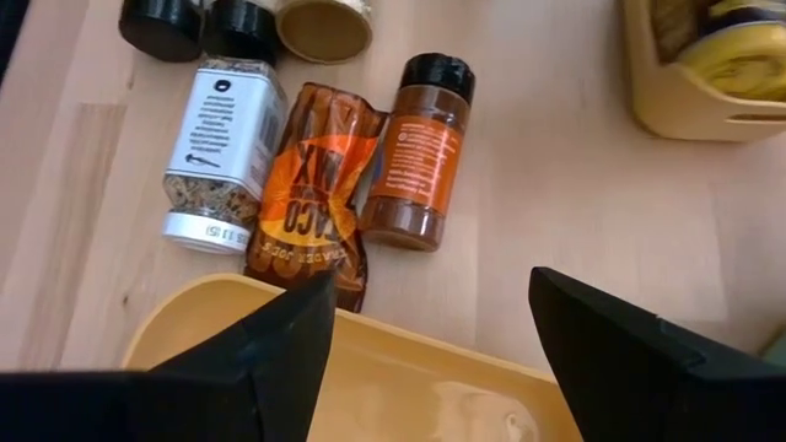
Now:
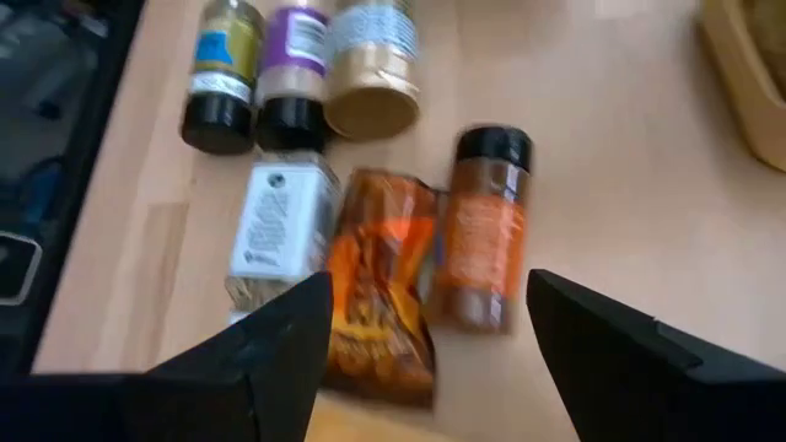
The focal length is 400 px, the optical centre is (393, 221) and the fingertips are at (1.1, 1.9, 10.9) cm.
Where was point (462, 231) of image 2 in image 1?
[402, 150]
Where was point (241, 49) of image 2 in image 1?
out of view
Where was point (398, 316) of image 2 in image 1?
[334, 226]
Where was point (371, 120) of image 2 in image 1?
[323, 40]
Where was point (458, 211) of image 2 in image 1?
[400, 132]
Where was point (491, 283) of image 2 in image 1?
[423, 198]
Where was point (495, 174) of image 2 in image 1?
[437, 101]
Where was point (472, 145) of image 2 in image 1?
[418, 70]
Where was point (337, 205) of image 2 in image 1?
[283, 121]
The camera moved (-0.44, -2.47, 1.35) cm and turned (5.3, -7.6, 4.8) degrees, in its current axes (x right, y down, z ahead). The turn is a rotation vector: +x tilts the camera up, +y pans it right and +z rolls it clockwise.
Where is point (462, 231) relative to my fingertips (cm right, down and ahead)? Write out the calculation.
Same point in image 1: (402, 150)
Lens distortion: small
Without the rotation = (402, 150) rotated by (-5.3, 7.6, -4.8) degrees = (451, 184)
Shift in y = 184 − 231 = -47 px
Pixels from centre = 184 − 221 = -37 px
Depth = (focal length × move down − pixels from centre × move ahead) / shift = (400 × (-2.47) − (-37) × 1.35) / (-47) = (-988 − (-49.95)) / (-47) = -938.05 / (-47) = 20.0 cm
Right of the camera = (x − centre x) × depth / focal length = (462 − 393) × 20.0 / 400 = 3.5 cm
Down from the camera = (y − centre y) × depth / focal length = (231 − 221) × 20.0 / 400 = 0.5 cm
Offset = (right, down, depth) − fingertips = (3.5, 0.5, 20.0) − (1.1, 1.9, 10.9) = (2.4, -1.4, 9.1) cm
Between the fingers? no
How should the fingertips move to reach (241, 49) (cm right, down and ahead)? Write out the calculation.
Same point in image 1: out of view, so can't triangulate
Estimated depth ≈ 27.3 cm
Right of the camera ≈ -10.5 cm
Down from the camera ≈ -11.9 cm
Offset = (right, down, depth) − fingertips = (-10.5, -11.9, 27.3) − (1.1, 1.9, 10.9) = (-11.6, -13.8, 16.4) cm
Between the fingers? no
